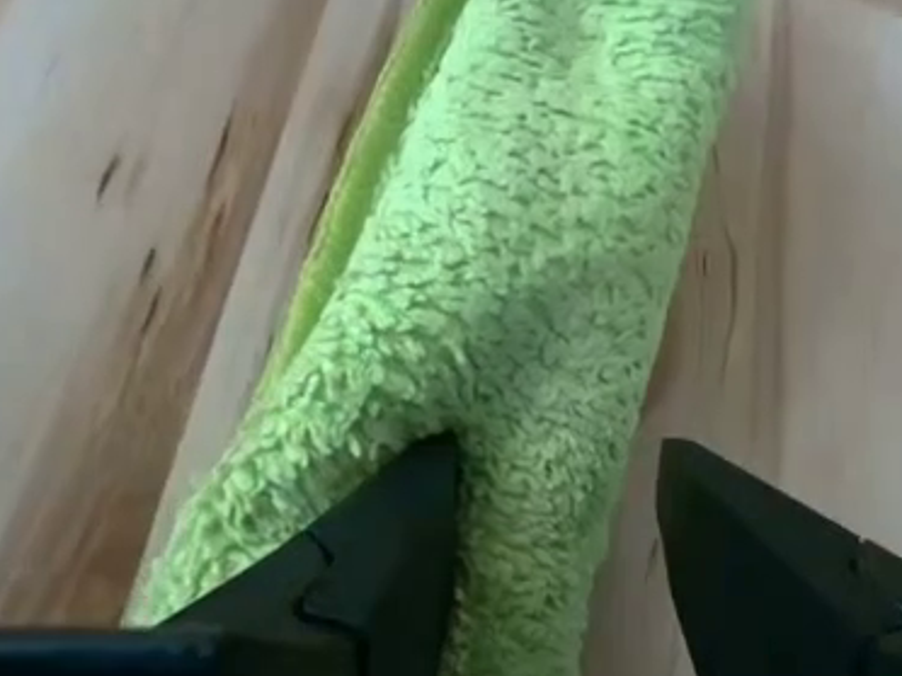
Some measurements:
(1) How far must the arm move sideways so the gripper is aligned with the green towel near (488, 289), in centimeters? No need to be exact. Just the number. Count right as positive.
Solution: -1
